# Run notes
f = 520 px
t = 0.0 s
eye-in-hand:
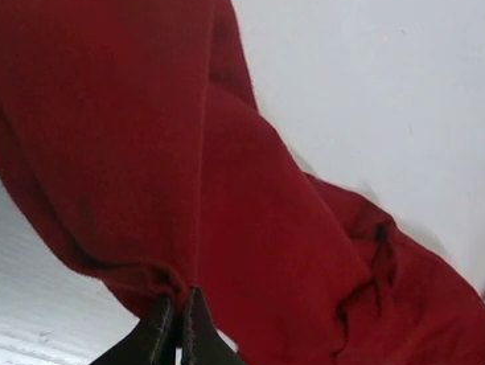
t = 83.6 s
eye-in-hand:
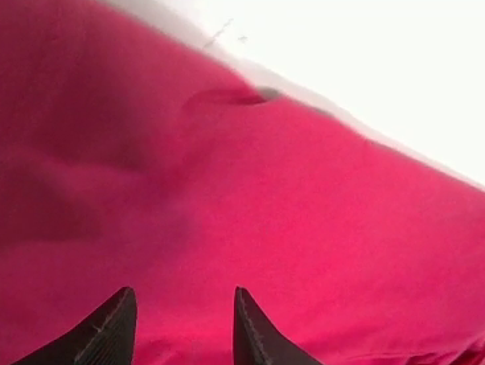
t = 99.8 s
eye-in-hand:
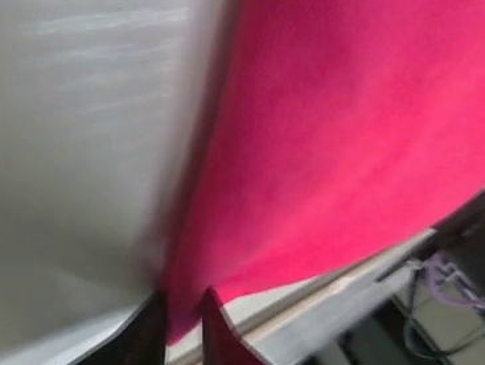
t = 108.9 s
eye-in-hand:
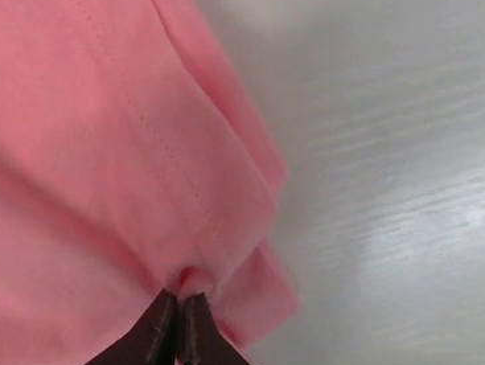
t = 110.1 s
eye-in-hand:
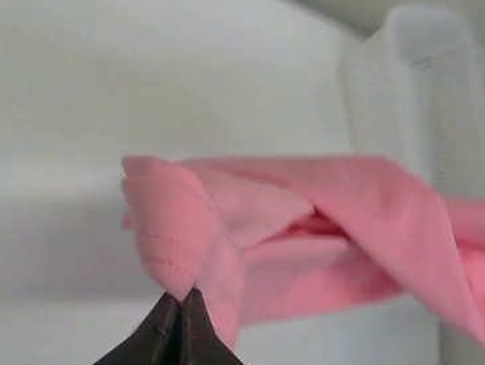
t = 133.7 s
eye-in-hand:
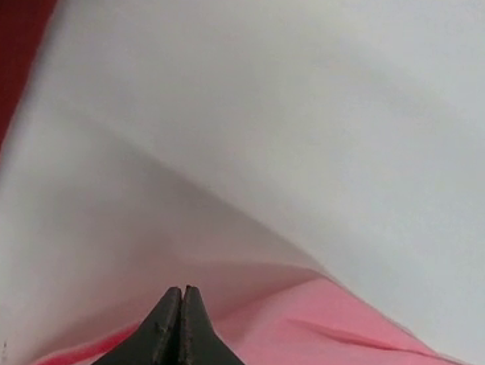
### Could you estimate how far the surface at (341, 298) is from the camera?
23.7 centimetres

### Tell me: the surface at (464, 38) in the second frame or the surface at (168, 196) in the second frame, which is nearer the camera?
The surface at (168, 196) in the second frame

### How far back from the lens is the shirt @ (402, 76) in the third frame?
12.0 centimetres

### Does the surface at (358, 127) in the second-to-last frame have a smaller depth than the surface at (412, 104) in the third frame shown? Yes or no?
No

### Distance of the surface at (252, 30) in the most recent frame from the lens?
19.4 centimetres

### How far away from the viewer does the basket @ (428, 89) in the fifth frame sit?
93.5 centimetres

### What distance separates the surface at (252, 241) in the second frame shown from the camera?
19.3 centimetres

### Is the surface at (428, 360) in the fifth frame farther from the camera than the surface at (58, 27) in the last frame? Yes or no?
Yes

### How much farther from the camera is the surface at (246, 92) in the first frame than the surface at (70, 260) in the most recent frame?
9.0 centimetres

